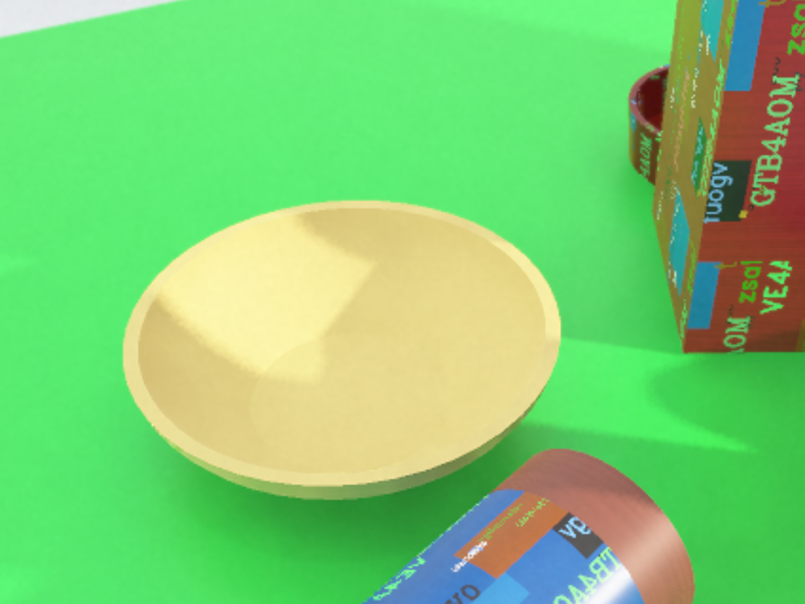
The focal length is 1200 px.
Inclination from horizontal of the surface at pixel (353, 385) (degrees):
0°
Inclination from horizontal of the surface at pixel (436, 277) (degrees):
45°
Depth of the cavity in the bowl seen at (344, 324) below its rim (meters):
0.025 meters
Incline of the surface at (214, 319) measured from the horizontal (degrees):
44°
